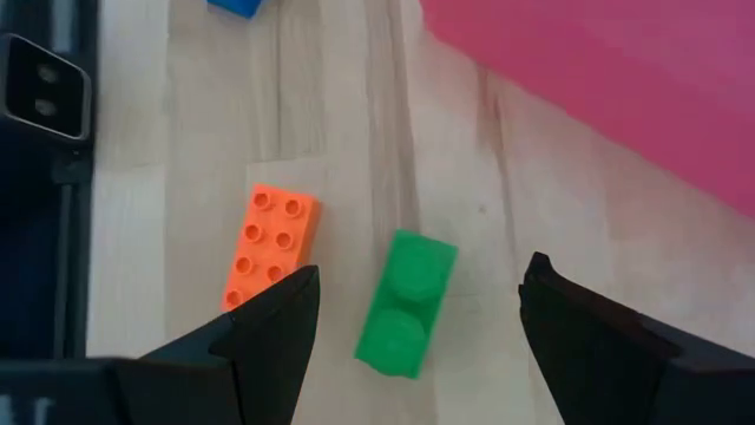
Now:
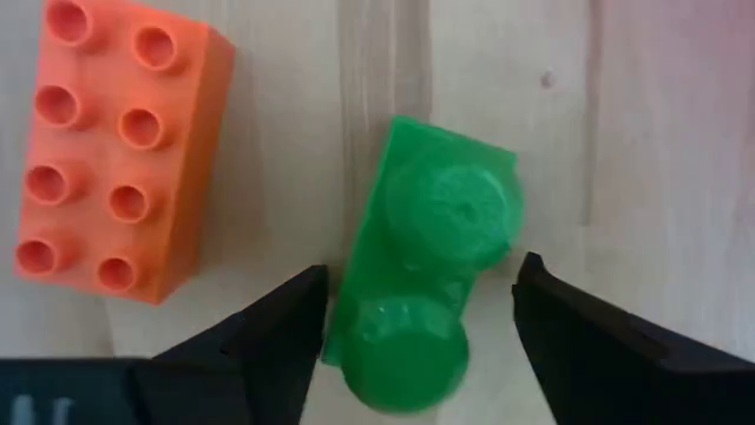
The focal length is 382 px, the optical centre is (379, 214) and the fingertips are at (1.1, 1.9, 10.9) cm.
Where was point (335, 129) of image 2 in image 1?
[370, 240]
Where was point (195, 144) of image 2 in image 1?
[303, 247]
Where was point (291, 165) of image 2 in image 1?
[348, 260]
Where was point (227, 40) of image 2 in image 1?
[320, 201]
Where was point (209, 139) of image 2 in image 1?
[309, 245]
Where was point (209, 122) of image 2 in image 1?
[310, 237]
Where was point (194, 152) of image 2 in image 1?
[303, 251]
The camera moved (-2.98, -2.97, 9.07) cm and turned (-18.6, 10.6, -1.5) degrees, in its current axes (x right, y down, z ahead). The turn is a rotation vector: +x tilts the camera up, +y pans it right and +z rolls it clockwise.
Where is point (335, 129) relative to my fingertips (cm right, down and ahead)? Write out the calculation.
In image 1: (370, 240)
Lens distortion: small
With the camera's turn undone = (370, 240) rotated by (18.6, -10.6, 1.5) degrees = (297, 111)
Shift in x = 297 - 335 = -38 px
Pixels from centre = 297 - 379 = -82 px
Depth = (focal length * move right - pixels from centre * move ahead) / shift = (382 * (-2.98) - (-82) * 9.07) / (-38) = (-1138.36 - (-743.74)) / (-38) = -394.62 / (-38) = 10.4 cm
Right of the camera = (x - centre x) * depth / focal length = (335 - 379) * 10.4 / 382 = -1.2 cm
Down from the camera = (y - centre y) * depth / focal length = (129 - 214) * 10.4 / 382 = -2.3 cm
Offset = (right, down, depth) - fingertips = (-1.2, -2.3, 10.4) - (1.1, 1.9, 10.9) = (-2.3, -4.2, -0.5) cm
Would the fingertips close on that exact spot? no
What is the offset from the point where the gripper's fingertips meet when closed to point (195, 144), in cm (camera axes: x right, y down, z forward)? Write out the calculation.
In image 1: (303, 247)
Lens distortion: small
With the camera's turn undone = (303, 247) rotated by (18.6, -10.6, 1.5) degrees = (223, 116)
Shift in x = 223 - 195 = 28 px
Pixels from centre = 223 - 379 = -156 px
Depth = (focal length * move right - pixels from centre * move ahead) / shift = (382 * (-2.98) - (-156) * 9.07) / 28 = (-1138.36 - (-1414.92)) / 28 = 276.56 / 28 = 9.9 cm
Right of the camera = (x - centre x) * depth / focal length = (195 - 379) * 9.9 / 382 = -4.8 cm
Down from the camera = (y - centre y) * depth / focal length = (144 - 214) * 9.9 / 382 = -1.8 cm
Offset = (right, down, depth) - fingertips = (-4.8, -1.8, 9.9) - (1.1, 1.9, 10.9) = (-5.9, -3.7, -1.0) cm
Would the fingertips close on that exact spot? no
